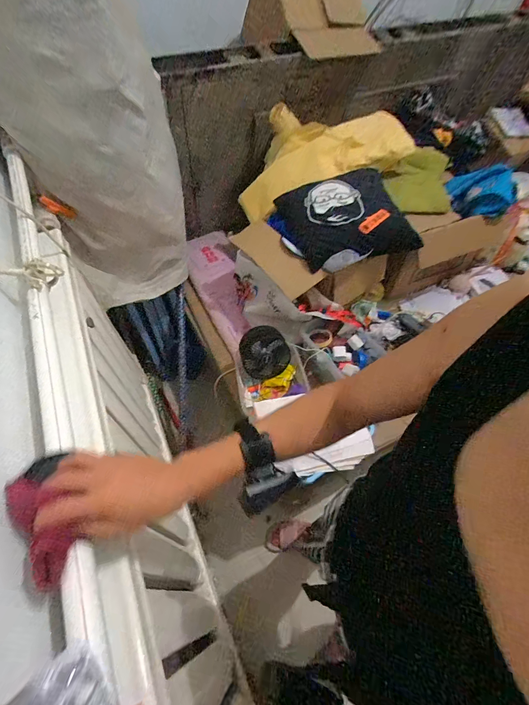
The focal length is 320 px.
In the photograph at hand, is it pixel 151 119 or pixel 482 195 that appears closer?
pixel 151 119

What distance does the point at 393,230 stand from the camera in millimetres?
1033

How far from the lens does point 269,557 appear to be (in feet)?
3.78

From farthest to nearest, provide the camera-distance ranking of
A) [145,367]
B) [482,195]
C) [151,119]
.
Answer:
1. [145,367]
2. [482,195]
3. [151,119]

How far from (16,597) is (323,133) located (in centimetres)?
141.0

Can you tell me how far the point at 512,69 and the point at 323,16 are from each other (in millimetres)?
1422

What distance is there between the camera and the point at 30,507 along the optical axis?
1.085 feet

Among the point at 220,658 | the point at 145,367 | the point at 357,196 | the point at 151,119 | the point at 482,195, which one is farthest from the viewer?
the point at 145,367

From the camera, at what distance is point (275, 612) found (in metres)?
1.08

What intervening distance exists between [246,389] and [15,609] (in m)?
0.77

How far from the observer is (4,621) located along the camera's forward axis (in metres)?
0.28

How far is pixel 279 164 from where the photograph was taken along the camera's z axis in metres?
1.21

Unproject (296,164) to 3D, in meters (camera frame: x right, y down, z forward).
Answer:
(0.125, -0.733, 1.225)

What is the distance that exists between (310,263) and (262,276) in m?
0.17

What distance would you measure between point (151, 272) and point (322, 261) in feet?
2.03

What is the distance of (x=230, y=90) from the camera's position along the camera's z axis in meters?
1.14

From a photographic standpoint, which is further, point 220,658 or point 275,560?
point 275,560

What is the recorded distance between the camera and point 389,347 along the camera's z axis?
1189 mm

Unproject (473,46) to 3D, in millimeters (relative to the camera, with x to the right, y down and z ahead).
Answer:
(977, -1432, 1473)

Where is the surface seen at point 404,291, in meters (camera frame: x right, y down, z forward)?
(0.614, -0.268, 1.382)

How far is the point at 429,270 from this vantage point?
1.27m

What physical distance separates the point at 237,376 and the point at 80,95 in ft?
2.62

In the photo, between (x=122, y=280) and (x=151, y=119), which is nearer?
(x=151, y=119)
